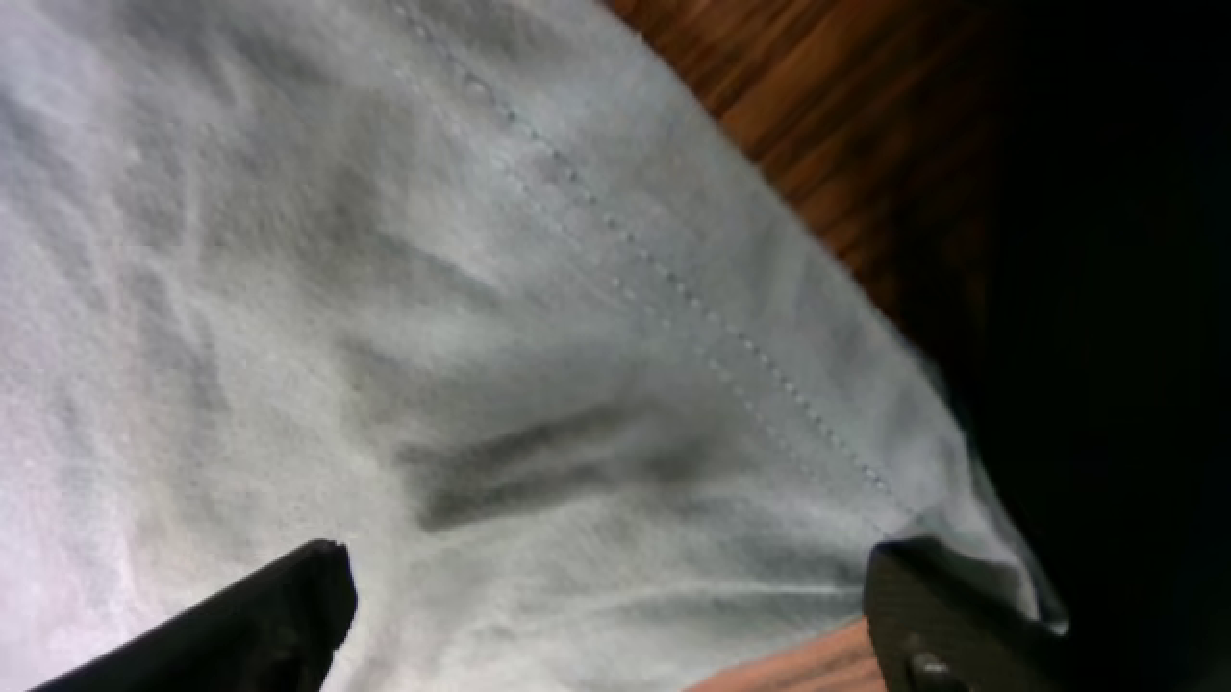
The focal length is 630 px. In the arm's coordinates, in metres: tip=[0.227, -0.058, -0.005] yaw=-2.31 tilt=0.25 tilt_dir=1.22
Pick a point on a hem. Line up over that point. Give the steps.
Hem: at (774, 360)
Spot straight below the gripper: (621, 531)
Gap right in the image ≈ 0.019 m
Gap up in the image ≈ 0.035 m
Image right, in the arm's axes = (cos(yaw), sin(yaw)) = (cos(-2.31), sin(-2.31)) = (-0.674, -0.739)
Image up, in the arm's axes = (-sin(yaw), cos(yaw)) = (0.739, -0.674)
Move = gap right × image right + gap up × image up = 0.019 × (-0.674, -0.739) + 0.035 × (0.739, -0.674) = (0.013, -0.038) m
New position = tip + move = (0.227, -0.058) + (0.013, -0.038) = (0.240, -0.096) m
Length of the move = √(0.013² + (-0.038)²) = 0.040 m
Lined up before moving (within 0.02 m)? 0.040 ≥ 0.02, so no
